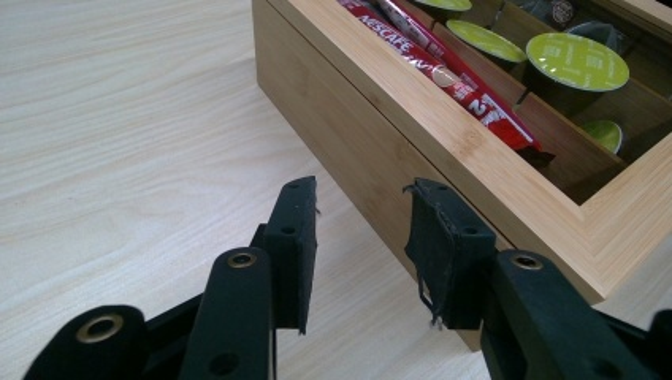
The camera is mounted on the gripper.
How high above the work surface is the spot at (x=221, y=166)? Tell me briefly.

Measured up from the work surface, the spot at (x=221, y=166) is at 0 millimeters.

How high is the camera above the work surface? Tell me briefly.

The camera is 178 millimeters above the work surface.

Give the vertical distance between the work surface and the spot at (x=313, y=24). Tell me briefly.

Measured up from the work surface, the spot at (x=313, y=24) is at 86 millimeters.

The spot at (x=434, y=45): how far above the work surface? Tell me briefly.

Relative to the work surface, the height of the spot at (x=434, y=45) is 75 millimeters.

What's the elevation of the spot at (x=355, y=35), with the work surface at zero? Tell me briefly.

The spot at (x=355, y=35) is 87 millimeters above the work surface.

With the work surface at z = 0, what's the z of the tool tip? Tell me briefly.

The fingertips are 84 millimeters off the work surface.

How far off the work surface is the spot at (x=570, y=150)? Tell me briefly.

The spot at (x=570, y=150) is 67 millimeters above the work surface.

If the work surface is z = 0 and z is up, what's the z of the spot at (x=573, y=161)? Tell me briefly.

The spot at (x=573, y=161) is 65 millimeters above the work surface.

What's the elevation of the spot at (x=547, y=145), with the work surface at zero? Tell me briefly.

The spot at (x=547, y=145) is 62 millimeters above the work surface.

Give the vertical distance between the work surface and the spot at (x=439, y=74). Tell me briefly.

Relative to the work surface, the height of the spot at (x=439, y=74) is 82 millimeters.

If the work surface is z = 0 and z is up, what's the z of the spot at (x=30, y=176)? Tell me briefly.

Measured up from the work surface, the spot at (x=30, y=176) is at 0 millimeters.

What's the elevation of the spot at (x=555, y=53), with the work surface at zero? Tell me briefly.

Relative to the work surface, the height of the spot at (x=555, y=53) is 80 millimeters.

